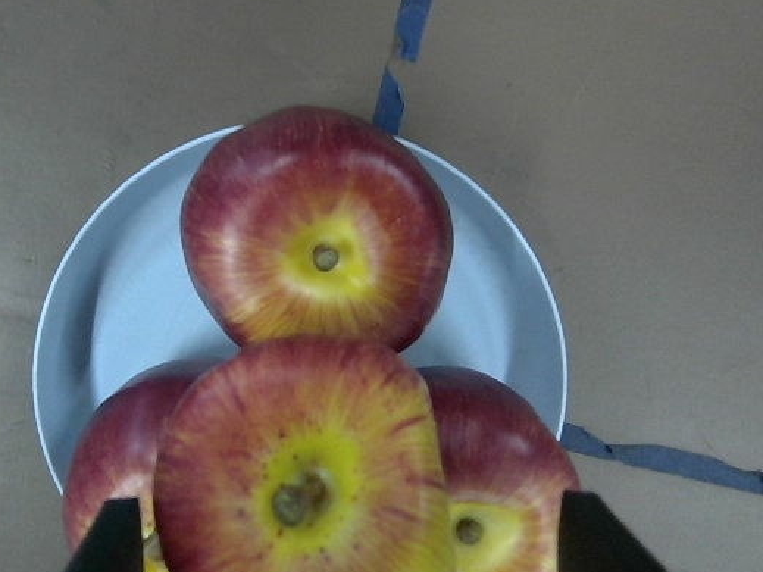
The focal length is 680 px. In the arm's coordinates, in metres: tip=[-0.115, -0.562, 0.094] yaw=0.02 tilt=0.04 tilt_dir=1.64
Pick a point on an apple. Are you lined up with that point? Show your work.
Apple: at (316, 224)
Going straight down, the gripper lands at: (346, 512)
Offset right in the image ≈ -0.005 m
Offset up in the image ≈ 0.067 m
Image right, in the arm's axes = (cos(yaw), sin(yaw)) = (cos(0.02), sin(0.02)) = (1.000, 0.020)
Image up, in the arm's axes = (-sin(yaw), cos(yaw)) = (-0.020, 1.000)
Move = offset right × image right + offset up × image up = -0.005 × (1.000, 0.020) + 0.067 × (-0.020, 1.000) = (-0.006, 0.067) m
New position = tip + move = (-0.115, -0.562) + (-0.006, 0.067) = (-0.121, -0.495) m
Length of the move = √((-0.006)² + 0.067²) = 0.067 m
Lined up (within 0.02 m)? 0.067 ≥ 0.02, so no
